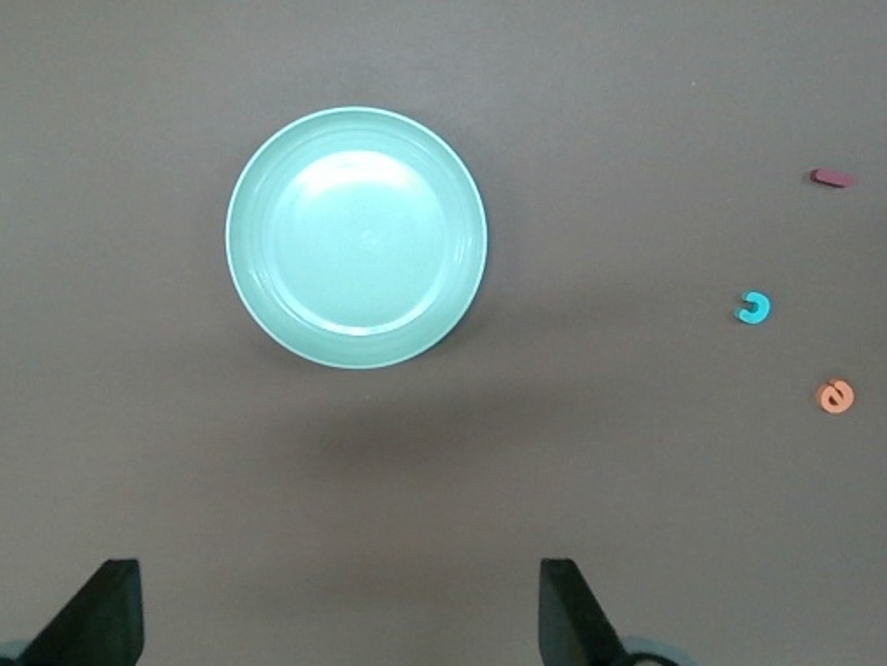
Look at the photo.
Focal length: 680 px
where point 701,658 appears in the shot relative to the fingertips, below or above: Below.
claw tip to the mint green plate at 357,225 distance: 38.3 centimetres.
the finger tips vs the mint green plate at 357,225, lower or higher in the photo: Lower.
